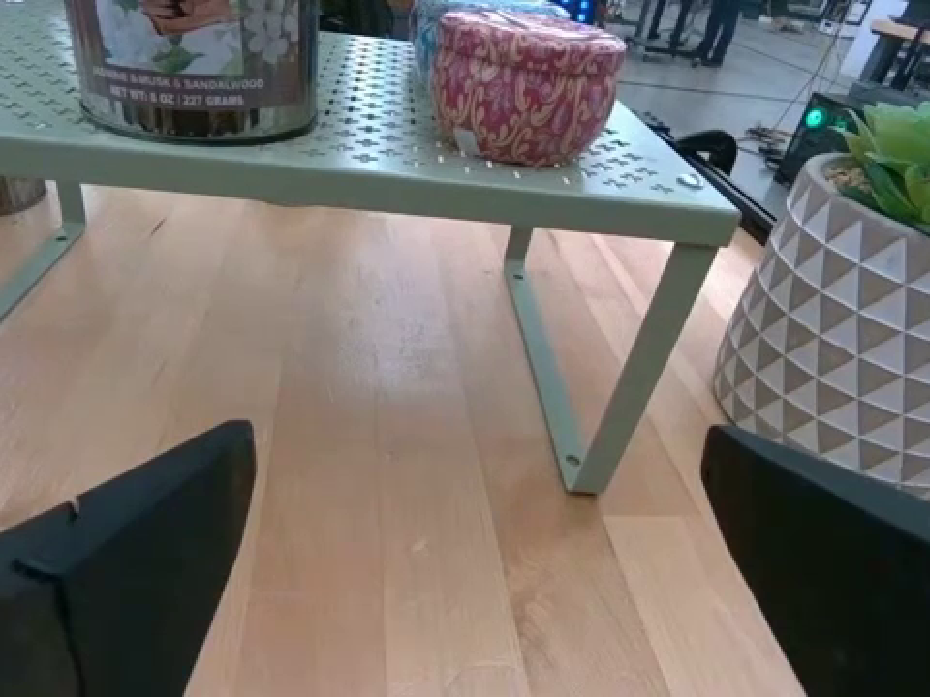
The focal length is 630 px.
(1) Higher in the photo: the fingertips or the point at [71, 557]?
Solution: the fingertips
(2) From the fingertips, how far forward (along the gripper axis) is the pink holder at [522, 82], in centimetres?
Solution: 10.7 cm
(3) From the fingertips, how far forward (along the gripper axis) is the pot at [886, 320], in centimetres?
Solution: 14.3 cm
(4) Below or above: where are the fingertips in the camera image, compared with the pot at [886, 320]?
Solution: below
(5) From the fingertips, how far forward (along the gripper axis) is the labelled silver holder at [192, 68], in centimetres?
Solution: 9.2 cm
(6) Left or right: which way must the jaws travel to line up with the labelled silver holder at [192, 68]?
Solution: left
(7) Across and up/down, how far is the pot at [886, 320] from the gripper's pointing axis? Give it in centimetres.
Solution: right 17.2 cm and down 2.1 cm
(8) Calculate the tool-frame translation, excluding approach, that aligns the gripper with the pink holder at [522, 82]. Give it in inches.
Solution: right 0.6 in and up 2.6 in
